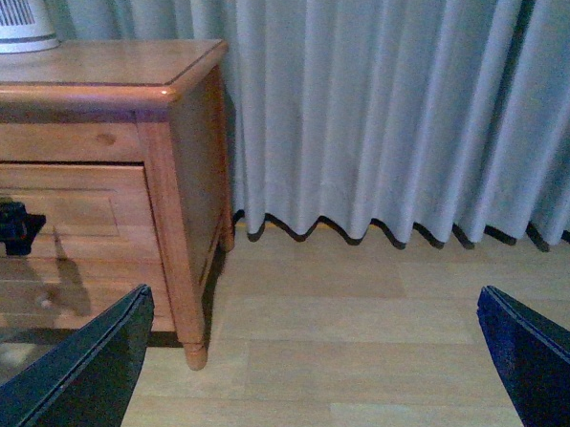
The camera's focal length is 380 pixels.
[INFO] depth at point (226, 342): 74.6 centimeters
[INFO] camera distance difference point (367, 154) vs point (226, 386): 23.0 centimeters
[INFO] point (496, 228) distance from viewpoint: 105.8 centimeters
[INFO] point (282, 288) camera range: 88.7 centimeters
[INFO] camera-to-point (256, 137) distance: 88.8 centimeters
